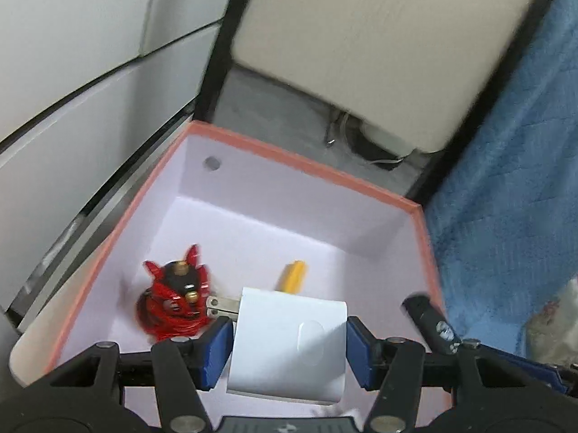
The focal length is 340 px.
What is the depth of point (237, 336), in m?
0.13
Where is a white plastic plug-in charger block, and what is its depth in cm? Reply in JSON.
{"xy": [288, 350], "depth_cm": 13.3}
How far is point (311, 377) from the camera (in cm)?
13.0
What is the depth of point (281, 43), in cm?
35.6
